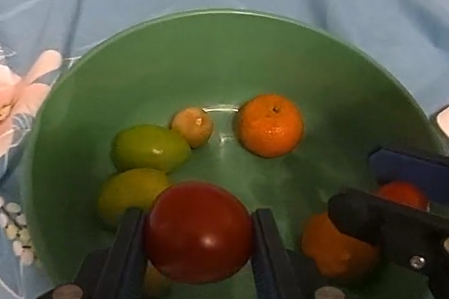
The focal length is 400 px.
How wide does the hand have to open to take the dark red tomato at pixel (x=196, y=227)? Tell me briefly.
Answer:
Probably around 3.0 centimeters.
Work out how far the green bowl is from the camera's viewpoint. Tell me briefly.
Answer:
25.7 centimeters.
